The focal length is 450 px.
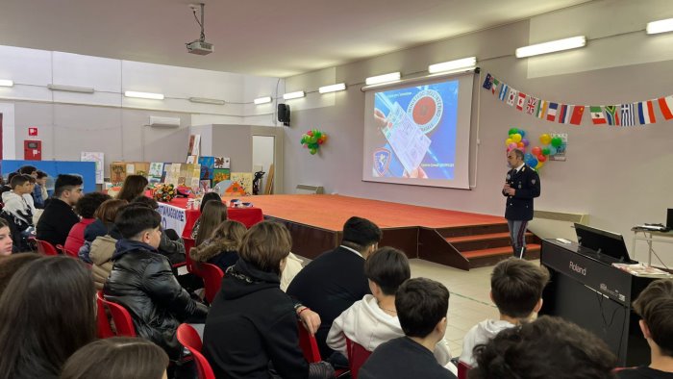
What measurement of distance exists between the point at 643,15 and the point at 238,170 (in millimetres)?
9716

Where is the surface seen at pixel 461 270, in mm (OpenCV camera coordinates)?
(1590, 1030, 5684)

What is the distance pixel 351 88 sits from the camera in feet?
34.6

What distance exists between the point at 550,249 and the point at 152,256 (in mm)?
3040

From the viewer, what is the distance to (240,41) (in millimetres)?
8617

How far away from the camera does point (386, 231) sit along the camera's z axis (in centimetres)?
599

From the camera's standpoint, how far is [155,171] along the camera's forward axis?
9.48 metres

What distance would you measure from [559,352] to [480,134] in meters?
7.47

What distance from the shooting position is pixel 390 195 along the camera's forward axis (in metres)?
9.66

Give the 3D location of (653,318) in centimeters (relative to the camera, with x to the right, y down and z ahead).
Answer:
(102, 42, 145)

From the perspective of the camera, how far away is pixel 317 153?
38.2 feet

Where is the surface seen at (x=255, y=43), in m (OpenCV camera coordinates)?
(-1.59, -2.85, 8.77)

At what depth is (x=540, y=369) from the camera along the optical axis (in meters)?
0.66

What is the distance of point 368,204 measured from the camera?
30.3ft

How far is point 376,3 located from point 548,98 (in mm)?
2938

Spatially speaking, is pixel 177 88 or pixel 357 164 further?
pixel 177 88

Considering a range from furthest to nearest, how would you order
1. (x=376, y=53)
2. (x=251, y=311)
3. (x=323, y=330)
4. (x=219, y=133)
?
(x=219, y=133)
(x=376, y=53)
(x=323, y=330)
(x=251, y=311)

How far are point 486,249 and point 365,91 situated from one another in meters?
5.06

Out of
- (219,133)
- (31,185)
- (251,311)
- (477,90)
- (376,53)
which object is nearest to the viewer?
(251,311)

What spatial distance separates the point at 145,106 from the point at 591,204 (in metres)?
12.0

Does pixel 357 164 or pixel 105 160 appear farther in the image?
pixel 105 160

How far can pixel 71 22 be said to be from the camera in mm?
7477

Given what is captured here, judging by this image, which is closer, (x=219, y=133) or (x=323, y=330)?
(x=323, y=330)
